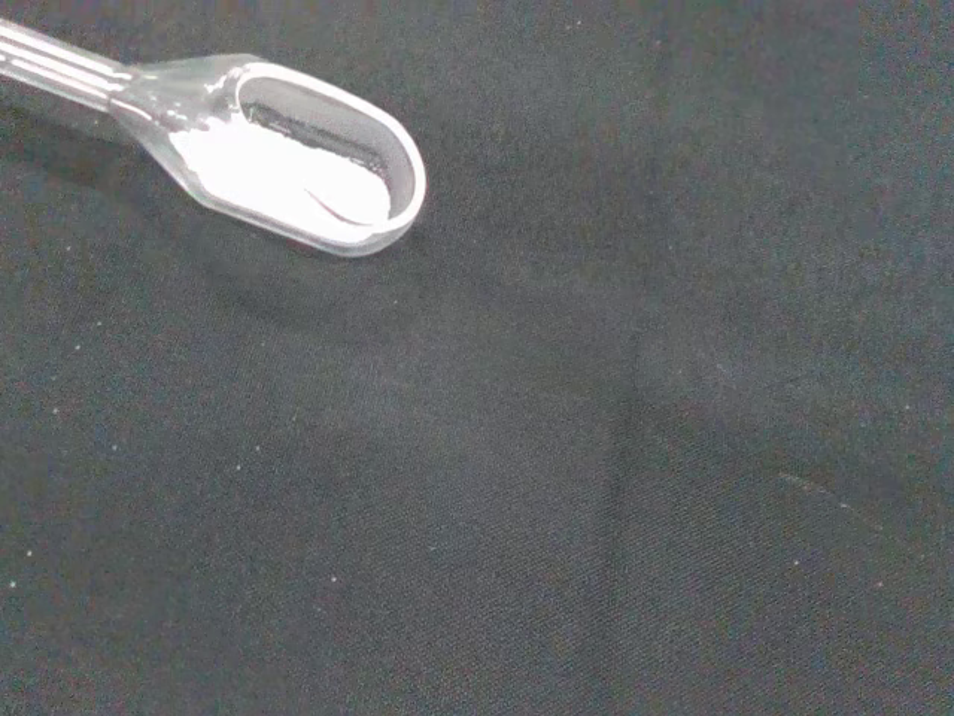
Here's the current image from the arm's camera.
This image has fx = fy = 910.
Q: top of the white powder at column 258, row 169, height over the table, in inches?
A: Its top is 0.6 inches up.
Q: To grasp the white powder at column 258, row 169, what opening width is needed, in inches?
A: About 0.8 inches across.
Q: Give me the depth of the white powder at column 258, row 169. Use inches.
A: About 8.2 inches.
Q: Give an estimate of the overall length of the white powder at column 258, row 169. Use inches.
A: Best guess, 2.0 inches.
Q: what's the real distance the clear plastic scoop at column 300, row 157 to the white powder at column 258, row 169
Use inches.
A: It's about 0.4 inches.
